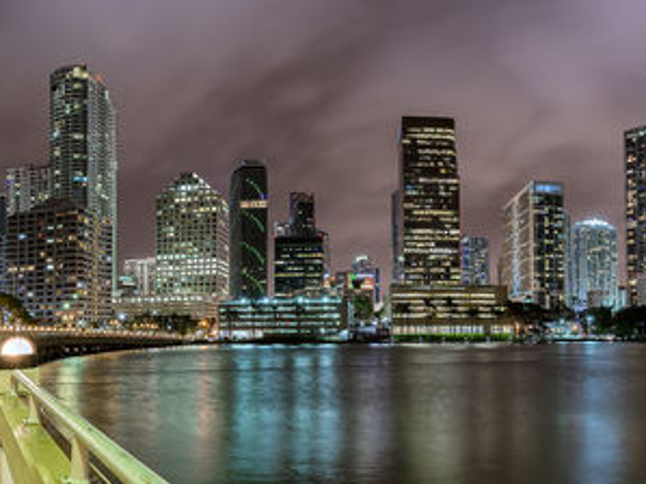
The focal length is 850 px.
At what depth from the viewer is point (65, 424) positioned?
7.26 m

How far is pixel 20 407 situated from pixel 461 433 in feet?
116

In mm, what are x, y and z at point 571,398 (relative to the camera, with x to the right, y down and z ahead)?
(19294, 12199, 67477)

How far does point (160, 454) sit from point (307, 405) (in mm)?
24929

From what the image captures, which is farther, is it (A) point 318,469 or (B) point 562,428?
(B) point 562,428

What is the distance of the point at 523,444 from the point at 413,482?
1279cm

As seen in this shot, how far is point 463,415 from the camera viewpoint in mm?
52883

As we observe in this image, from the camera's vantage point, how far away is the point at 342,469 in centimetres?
3178

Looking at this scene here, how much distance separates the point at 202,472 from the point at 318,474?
4186mm

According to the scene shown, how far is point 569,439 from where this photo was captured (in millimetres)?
43073

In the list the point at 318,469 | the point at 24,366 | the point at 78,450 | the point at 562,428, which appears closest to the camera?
the point at 78,450

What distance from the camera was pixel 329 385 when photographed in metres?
78.1

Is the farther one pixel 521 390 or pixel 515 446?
pixel 521 390

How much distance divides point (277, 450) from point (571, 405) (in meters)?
32.9

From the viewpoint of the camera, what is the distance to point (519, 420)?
51122 millimetres

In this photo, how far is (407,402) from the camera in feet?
201

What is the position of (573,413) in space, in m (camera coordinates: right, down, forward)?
(16.13, 11.09, 55.94)

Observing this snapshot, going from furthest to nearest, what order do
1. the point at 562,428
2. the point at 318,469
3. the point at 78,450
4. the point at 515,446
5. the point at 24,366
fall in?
the point at 562,428 → the point at 515,446 → the point at 318,469 → the point at 24,366 → the point at 78,450

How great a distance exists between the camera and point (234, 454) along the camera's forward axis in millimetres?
34435

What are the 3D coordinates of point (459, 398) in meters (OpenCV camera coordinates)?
(10.29, 11.90, 65.30)

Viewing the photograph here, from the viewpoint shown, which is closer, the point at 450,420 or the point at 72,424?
the point at 72,424

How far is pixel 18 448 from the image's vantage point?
763cm

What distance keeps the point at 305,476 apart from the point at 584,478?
10323 mm
